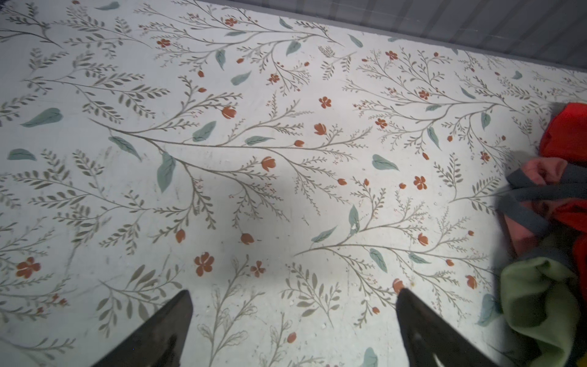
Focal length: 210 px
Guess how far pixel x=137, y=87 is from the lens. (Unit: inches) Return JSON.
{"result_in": 9.0}
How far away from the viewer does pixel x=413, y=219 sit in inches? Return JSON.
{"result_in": 8.5}
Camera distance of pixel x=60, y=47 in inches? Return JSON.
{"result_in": 9.2}
